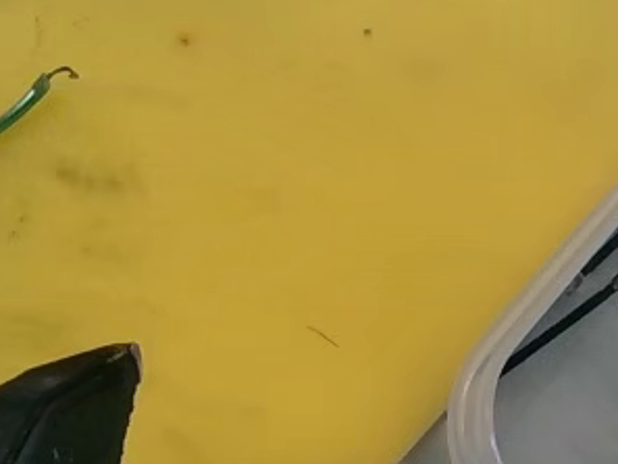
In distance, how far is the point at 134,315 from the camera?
178 millimetres

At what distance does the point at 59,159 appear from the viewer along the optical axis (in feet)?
0.63

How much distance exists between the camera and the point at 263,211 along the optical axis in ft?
0.64

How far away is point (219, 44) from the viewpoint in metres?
0.22

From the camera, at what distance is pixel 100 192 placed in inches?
7.48

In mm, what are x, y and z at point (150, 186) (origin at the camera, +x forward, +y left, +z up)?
(193, 37, 10)

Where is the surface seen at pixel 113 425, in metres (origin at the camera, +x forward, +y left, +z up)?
(0.094, 0.022, -0.022)

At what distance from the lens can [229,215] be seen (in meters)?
0.19

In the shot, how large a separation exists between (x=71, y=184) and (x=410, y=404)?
0.09 metres

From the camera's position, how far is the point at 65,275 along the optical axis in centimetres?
18.0

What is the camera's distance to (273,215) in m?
0.19

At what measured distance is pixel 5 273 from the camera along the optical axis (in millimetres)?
178

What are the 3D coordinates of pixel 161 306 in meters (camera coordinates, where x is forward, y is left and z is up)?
(0.180, 0.032, -0.017)
